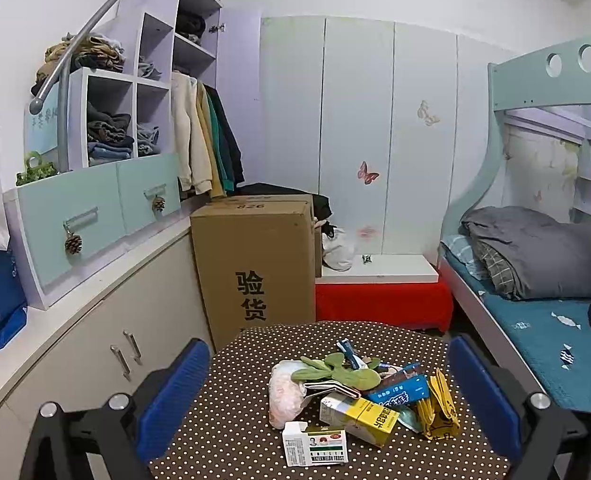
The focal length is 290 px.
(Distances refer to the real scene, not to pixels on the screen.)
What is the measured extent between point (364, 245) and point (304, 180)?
541mm

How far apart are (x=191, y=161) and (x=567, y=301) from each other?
191.5cm

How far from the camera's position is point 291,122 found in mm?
1578

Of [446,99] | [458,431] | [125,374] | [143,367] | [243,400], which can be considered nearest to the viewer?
[458,431]

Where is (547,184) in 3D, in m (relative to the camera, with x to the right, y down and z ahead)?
(1.710, -0.421, 1.421)

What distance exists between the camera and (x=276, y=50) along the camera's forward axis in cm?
144.2

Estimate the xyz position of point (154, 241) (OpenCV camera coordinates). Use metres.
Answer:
(-0.502, 0.000, 0.948)

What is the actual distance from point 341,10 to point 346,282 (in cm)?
160.9

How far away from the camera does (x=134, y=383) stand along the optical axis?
0.68 metres

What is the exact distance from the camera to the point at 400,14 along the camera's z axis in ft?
4.18

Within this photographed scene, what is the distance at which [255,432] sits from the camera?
1.100ft

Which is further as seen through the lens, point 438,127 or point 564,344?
point 438,127

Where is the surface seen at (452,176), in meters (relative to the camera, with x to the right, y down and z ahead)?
(0.939, -0.398, 1.551)

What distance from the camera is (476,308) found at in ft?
3.80

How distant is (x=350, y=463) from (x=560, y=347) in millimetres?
1020

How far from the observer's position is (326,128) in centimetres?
157.0

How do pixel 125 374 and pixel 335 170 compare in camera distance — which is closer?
pixel 125 374

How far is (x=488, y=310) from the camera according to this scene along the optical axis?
1.05 m

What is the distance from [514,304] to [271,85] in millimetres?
1709

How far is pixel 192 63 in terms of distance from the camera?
1365mm

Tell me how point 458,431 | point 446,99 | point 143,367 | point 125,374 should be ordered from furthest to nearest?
point 446,99 → point 143,367 → point 125,374 → point 458,431

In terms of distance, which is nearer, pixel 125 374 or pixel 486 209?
pixel 125 374

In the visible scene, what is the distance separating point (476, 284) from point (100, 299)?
5.006ft
